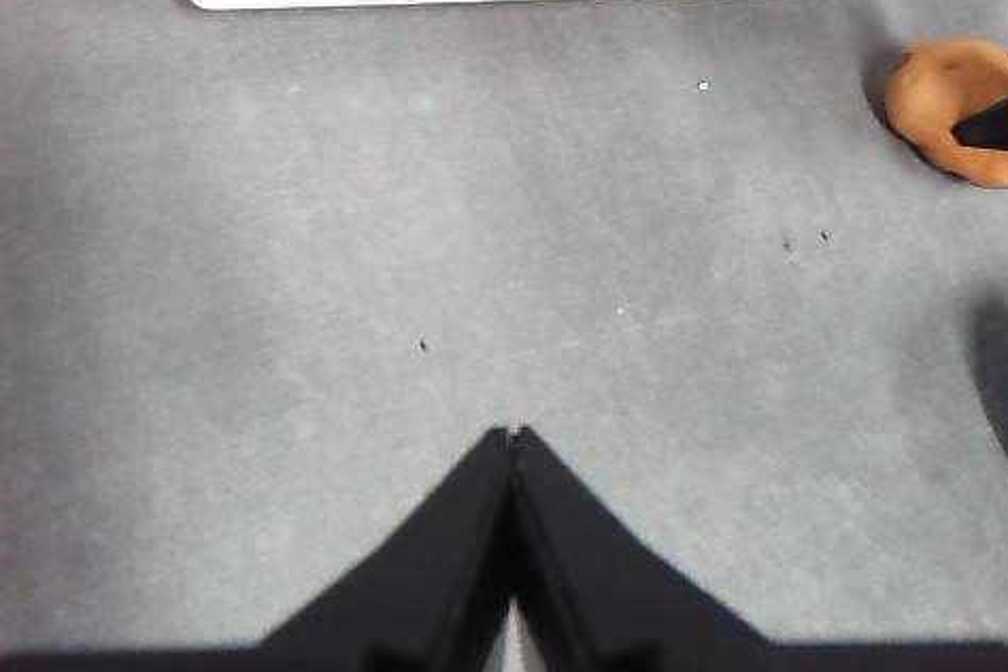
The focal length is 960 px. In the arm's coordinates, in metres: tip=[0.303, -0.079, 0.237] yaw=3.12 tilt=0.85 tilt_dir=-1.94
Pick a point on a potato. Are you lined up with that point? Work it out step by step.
Potato: pixel (951, 92)
Going straight down, the gripper lands at: (266, 626)
Error right in the image ≈ 0.309 m
Error up in the image ≈ 0.256 m
Image right, in the arm's axes = (cos(yaw), sin(yaw)) = (cos(3.12), sin(3.12)) = (-1.000, 0.022)
Image up, in the arm's axes = (-sin(yaw), cos(yaw)) = (-0.022, -1.000)
Move = error right × image right + error up × image up = 0.309 × (-1.000, 0.022) + 0.256 × (-0.022, -1.000) = (-0.315, -0.249) m
Goal = tip + move = (0.303, -0.079) + (-0.315, -0.249) = (-0.012, -0.328) m
Distance to move = √((-0.315)² + (-0.249)²) = 0.402 m
Lined up (within 0.02 m)? 0.402 ≥ 0.02, so no
